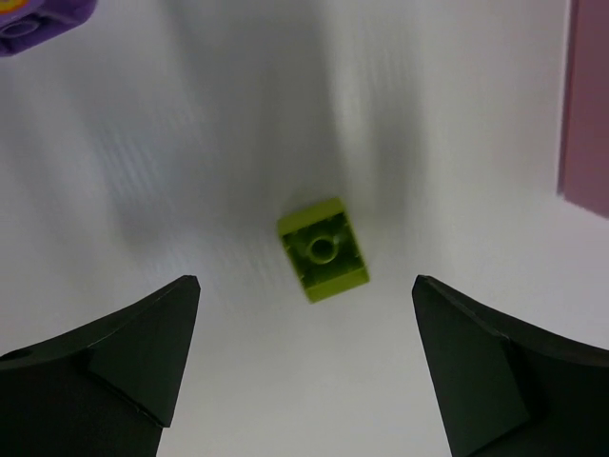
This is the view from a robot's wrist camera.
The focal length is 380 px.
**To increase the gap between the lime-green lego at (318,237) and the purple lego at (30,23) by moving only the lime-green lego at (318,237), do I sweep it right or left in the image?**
Right

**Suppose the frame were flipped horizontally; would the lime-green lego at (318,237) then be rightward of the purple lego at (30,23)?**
No

